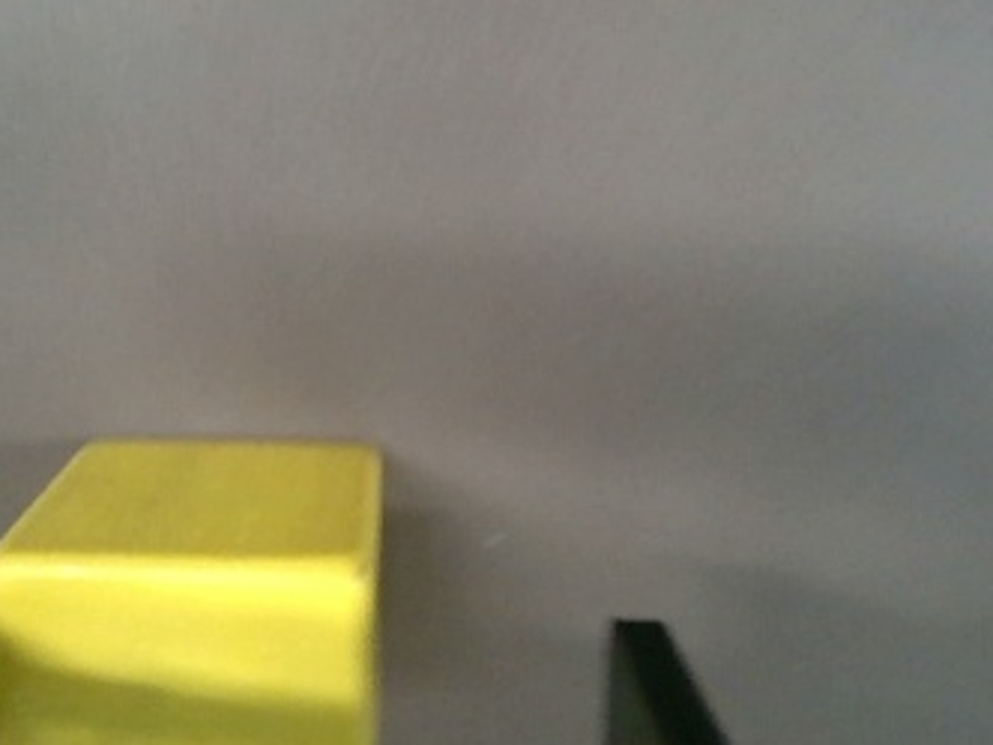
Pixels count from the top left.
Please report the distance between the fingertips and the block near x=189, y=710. 24 millimetres
